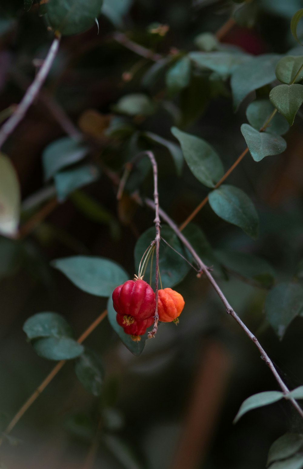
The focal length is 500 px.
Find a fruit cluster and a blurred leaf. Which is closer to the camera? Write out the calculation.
Fruit cluster: at (143, 307), depth ~ 24.9 cm
Blurred leaf: at (92, 273), depth ~ 32.6 cm
Comparison: 24.9 < 32.6
Closer: fruit cluster
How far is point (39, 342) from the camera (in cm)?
29.8
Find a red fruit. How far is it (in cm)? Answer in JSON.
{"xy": [134, 301], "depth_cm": 24.8}
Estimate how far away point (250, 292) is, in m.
0.485
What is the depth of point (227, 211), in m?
0.293
